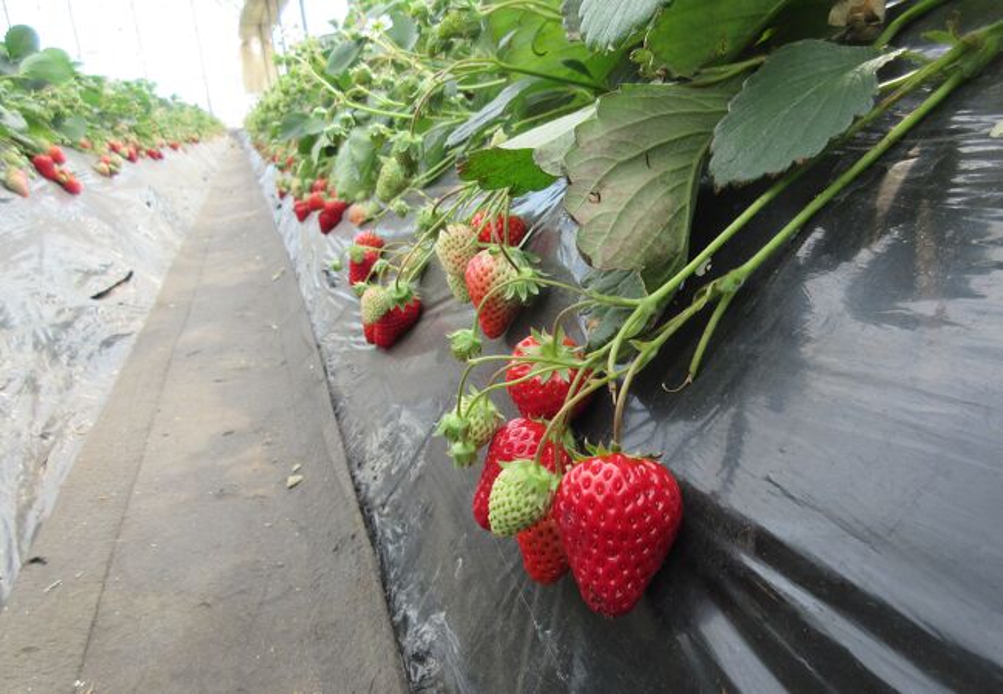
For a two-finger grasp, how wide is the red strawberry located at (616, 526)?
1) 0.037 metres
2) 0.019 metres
1
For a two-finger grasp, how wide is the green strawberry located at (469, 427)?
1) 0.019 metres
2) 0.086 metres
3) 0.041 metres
1
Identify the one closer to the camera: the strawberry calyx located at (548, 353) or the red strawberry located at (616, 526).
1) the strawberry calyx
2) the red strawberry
2
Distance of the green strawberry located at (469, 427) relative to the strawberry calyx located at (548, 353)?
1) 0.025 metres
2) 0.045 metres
2
